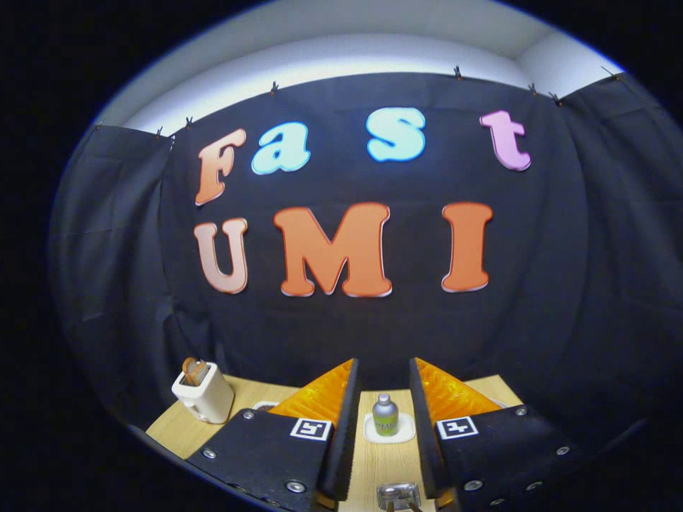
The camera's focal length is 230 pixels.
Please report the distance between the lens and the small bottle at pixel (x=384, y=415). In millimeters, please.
382 mm

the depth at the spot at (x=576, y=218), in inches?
18.3 in

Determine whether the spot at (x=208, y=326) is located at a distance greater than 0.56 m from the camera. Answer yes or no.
yes

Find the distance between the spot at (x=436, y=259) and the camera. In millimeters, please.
622 mm

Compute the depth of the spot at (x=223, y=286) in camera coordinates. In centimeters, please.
82.2 cm

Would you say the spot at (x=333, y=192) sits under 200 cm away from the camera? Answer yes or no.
yes

